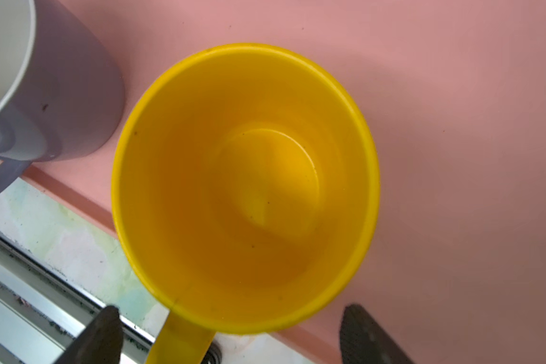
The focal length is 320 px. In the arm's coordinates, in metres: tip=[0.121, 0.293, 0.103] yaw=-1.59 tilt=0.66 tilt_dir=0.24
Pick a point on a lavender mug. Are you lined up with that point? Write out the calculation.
Lavender mug: pixel (74, 86)
Spot straight below the gripper: (226, 323)
Gap right in the image ≈ -0.086 m
Gap up in the image ≈ 0.087 m
Image right, in the arm's axes = (cos(yaw), sin(yaw)) = (cos(-1.59), sin(-1.59)) = (-0.019, -1.000)
Image up, in the arm's axes = (-sin(yaw), cos(yaw)) = (1.000, -0.019)
Move = gap right * image right + gap up * image up = -0.086 * (-0.019, -1.000) + 0.087 * (1.000, -0.019) = (0.089, 0.084) m
Target = tip + move = (0.121, 0.293) + (0.089, 0.084) = (0.210, 0.377) m
Distance to move = sqrt(0.089^2 + 0.084^2) = 0.122 m
Lined up (within 0.02 m)? 0.122 >= 0.02, so no
